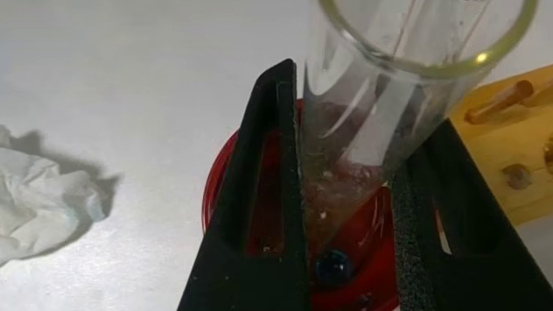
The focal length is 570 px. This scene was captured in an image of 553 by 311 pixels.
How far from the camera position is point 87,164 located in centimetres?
29.9

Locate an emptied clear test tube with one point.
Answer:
(409,43)

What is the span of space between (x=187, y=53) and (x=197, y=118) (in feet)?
0.12

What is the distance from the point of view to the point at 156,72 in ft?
1.01

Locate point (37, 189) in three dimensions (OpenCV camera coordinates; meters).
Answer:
(-0.114, 0.016, 0.275)

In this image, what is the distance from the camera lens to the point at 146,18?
31.1 centimetres

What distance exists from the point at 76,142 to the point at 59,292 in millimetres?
76

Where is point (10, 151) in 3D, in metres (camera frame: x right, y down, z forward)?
(-0.122, -0.002, 0.263)

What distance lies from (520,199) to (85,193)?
0.20 metres

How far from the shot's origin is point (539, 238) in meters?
0.29

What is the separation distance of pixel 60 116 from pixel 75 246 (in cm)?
6.9

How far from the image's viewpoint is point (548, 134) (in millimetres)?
205

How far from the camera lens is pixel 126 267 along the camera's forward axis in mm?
291

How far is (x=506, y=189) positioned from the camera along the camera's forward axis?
0.664 feet

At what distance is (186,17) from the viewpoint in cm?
31.1
